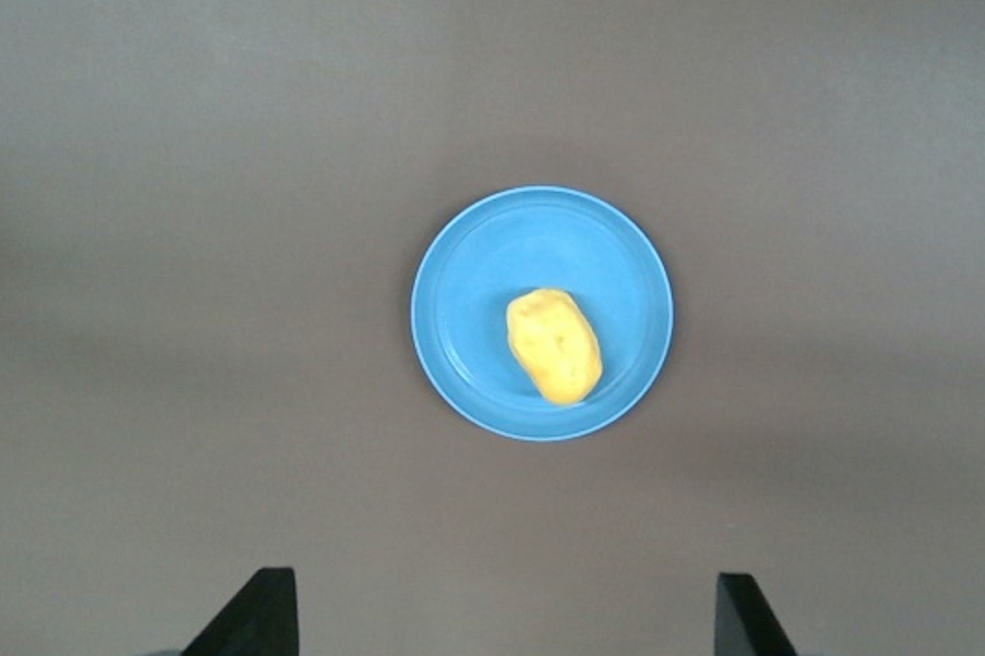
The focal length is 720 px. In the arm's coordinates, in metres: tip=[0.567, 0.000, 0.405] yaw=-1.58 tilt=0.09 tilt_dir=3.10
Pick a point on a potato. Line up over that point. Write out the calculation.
Potato: pixel (556, 347)
Where the gripper would land: (541, 306)
Gap right in the picture ~ 0.010 m
Gap up in the picture ~ -0.029 m
Picture right, in the arm's axes = (cos(yaw), sin(yaw)) = (cos(-1.58), sin(-1.58)) = (-0.009, -1.000)
Picture up, in the arm's axes = (-sin(yaw), cos(yaw)) = (1.000, -0.009)
Move = gap right * picture right + gap up * picture up = 0.010 * (-0.009, -1.000) + (-0.029) * (1.000, -0.009) = (-0.029, -0.010) m
Goal = tip + move = (0.567, 0.000) + (-0.029, -0.010) = (0.538, -0.010) m
Length of the move = sqrt((-0.029)**2 + (-0.010)**2) = 0.031 m
Lined up to begin with (within 0.02 m)? 0.031 >= 0.02, so no
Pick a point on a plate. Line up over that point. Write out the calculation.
Plate: pixel (463, 281)
Where the gripper would land: (541, 306)
Gap right in the picture ~ -0.060 m
Gap up in the picture ~ 0.014 m
Picture right, in the arm's axes = (cos(yaw), sin(yaw)) = (cos(-1.58), sin(-1.58)) = (-0.009, -1.000)
Picture up, in the arm's axes = (-sin(yaw), cos(yaw)) = (1.000, -0.009)
Move = gap right * picture right + gap up * picture up = -0.060 * (-0.009, -1.000) + 0.014 * (1.000, -0.009) = (0.015, 0.060) m
Goal = tip + move = (0.567, 0.000) + (0.015, 0.060) = (0.582, 0.060) m
Length of the move = sqrt(0.015**2 + 0.060**2) = 0.062 m
Lined up to begin with (within 0.02 m)? 0.062 >= 0.02, so no
